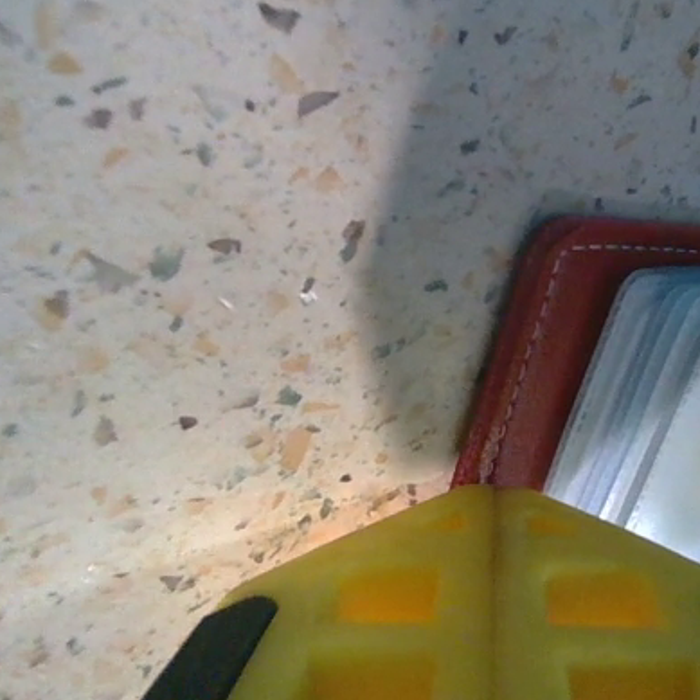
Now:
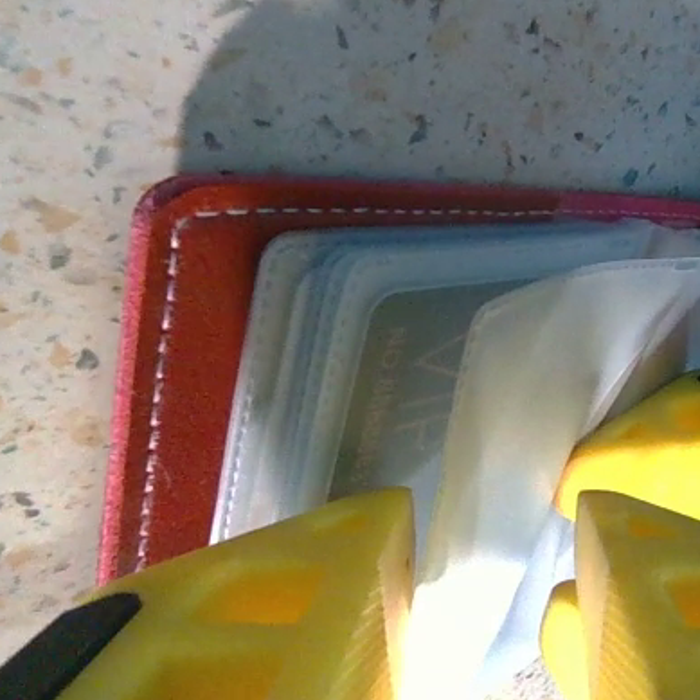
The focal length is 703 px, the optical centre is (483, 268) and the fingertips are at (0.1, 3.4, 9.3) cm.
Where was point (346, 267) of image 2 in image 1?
[688, 301]
